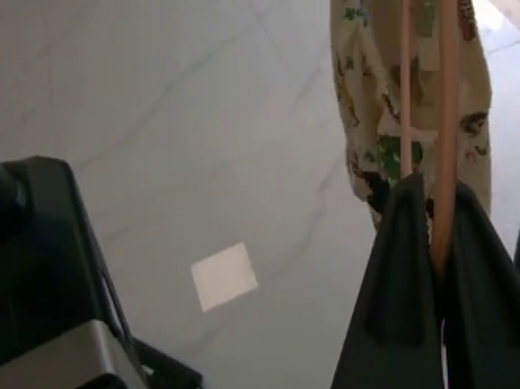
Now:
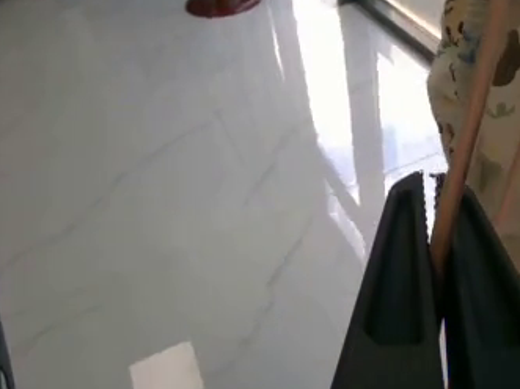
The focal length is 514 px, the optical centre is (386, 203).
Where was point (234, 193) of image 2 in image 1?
[281, 100]
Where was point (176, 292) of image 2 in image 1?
[232, 198]
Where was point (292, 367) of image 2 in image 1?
[345, 268]
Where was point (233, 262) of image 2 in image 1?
[283, 169]
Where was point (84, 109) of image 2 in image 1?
[126, 17]
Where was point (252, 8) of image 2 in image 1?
out of view
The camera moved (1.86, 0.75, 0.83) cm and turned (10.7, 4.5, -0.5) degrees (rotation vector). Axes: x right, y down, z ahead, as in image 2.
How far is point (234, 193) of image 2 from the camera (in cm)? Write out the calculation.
Same point in image 1: (281, 100)
Lens distortion: small
Corrected for the turn = (281, 100) rotated by (-10.7, -4.5, 0.5) degrees = (241, 195)
Disparity in x = 241 - 234 = 7 px, too small to triangulate
Depth: about 158.1 cm
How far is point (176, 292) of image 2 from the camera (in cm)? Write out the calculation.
Same point in image 1: (232, 198)
Lens distortion: small
Corrected for the turn = (232, 198) rotated by (-10.7, -4.5, 0.5) degrees = (184, 295)
Disparity in x = 184 - 176 = 8 px, too small to triangulate
Depth: about 132.3 cm
